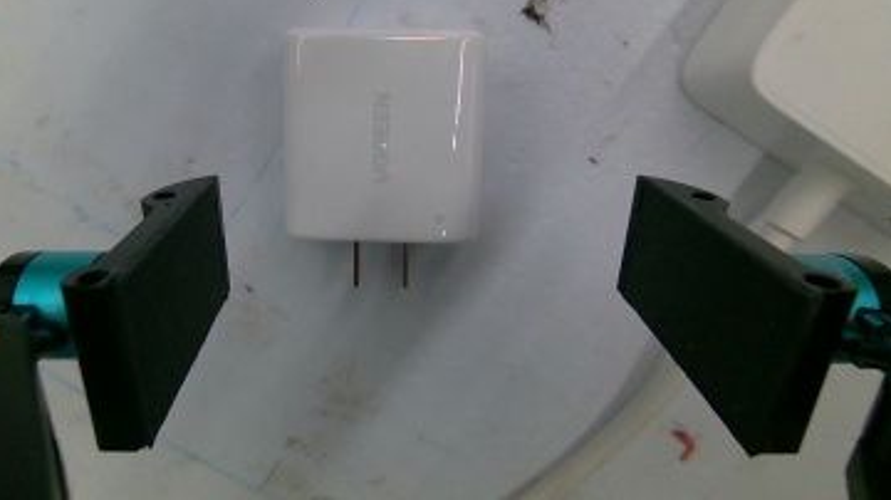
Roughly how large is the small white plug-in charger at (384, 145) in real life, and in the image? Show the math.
Actual size: about 4.7 cm
Endpoints: (384, 33), (384, 241)
Apparent size = 241 - 33 = 208 px
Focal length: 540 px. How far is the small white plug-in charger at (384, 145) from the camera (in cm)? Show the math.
Distance from the camera = focal length * actual size / apparent size = 540 * 4.7 / 208 = 12.2 cm
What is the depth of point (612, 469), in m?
0.167
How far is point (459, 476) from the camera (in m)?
0.169
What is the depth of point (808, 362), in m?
0.067
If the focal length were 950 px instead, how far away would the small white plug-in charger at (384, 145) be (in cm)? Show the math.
Distance from the camera = focal length * actual size / apparent size = 950 * 4.7 / 208 = 21.5 cm
